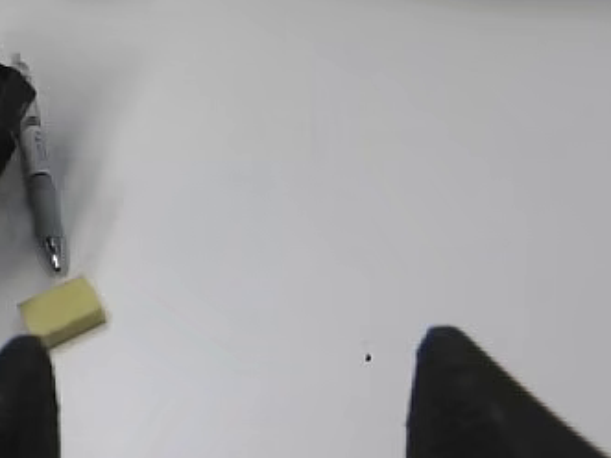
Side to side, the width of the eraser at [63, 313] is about one inch.
